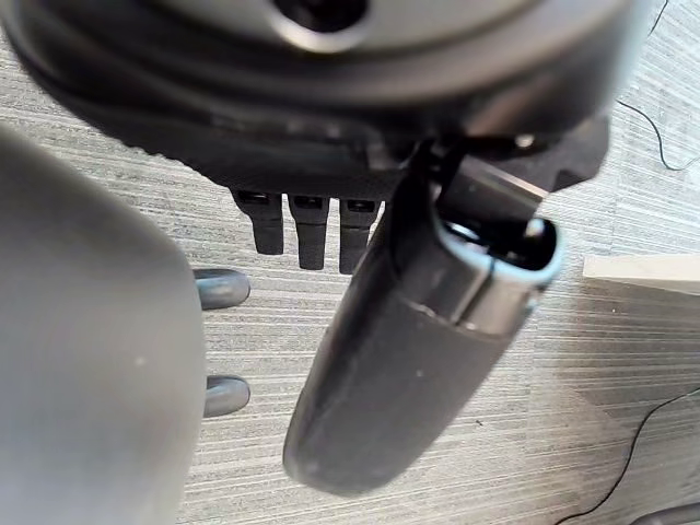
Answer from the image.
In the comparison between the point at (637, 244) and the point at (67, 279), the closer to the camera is the point at (67, 279).
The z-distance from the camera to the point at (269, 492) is 65 centimetres.
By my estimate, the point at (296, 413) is 8 centimetres from the camera.
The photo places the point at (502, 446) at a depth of 84 centimetres.
